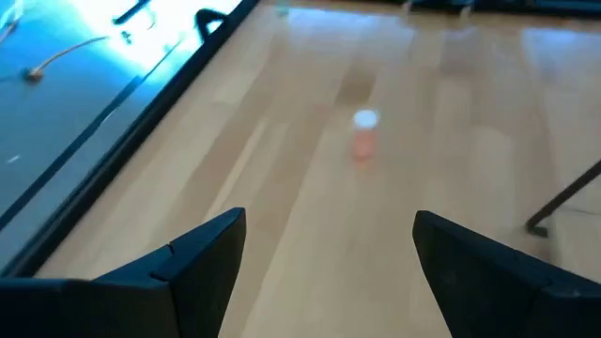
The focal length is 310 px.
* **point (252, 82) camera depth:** 0.492m.
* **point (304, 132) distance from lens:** 0.418m.
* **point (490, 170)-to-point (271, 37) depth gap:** 0.205m.
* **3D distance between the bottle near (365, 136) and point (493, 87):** 0.237m.
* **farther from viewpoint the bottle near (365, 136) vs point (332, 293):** The bottle near (365, 136).
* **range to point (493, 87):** 0.442m.
